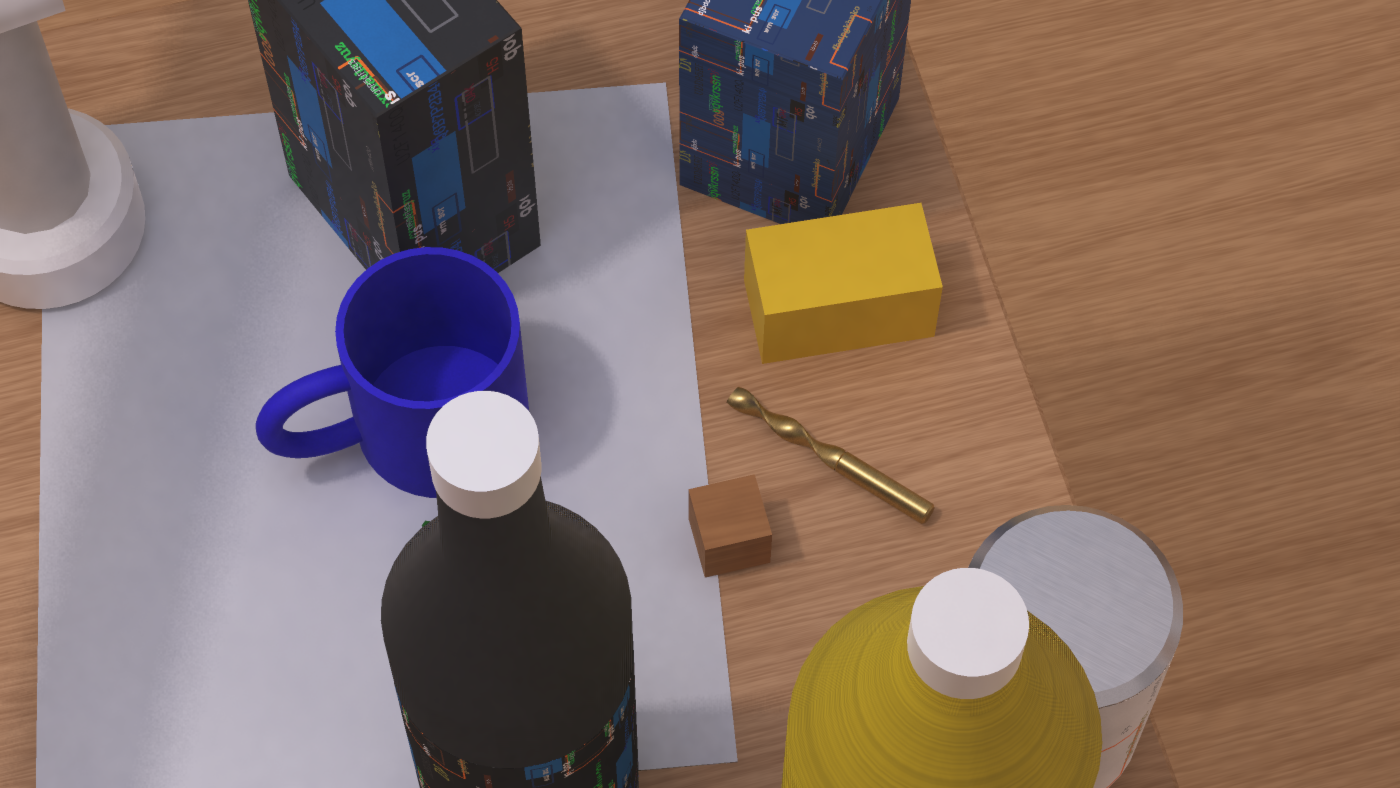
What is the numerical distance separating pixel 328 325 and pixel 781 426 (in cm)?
18.3

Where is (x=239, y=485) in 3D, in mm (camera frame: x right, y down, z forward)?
(-176, 35, 1082)

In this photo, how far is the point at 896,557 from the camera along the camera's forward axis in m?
1.071

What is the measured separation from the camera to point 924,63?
6.978 feet

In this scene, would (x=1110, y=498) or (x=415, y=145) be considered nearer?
(x=415, y=145)

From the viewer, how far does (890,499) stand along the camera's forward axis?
107.5cm

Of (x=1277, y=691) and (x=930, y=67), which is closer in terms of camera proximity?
(x=1277, y=691)

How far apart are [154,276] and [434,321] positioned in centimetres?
12.1

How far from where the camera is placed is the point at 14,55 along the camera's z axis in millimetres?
999

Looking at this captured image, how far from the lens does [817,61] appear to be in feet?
3.384

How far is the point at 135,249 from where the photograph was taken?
1.123 metres

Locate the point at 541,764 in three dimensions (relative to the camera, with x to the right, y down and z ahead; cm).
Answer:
(-4.9, 11.4, 87.4)

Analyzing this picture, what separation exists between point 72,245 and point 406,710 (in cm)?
30.2

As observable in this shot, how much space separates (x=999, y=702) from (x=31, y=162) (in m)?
0.482

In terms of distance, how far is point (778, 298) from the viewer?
107.6 cm

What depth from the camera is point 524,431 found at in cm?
75.7
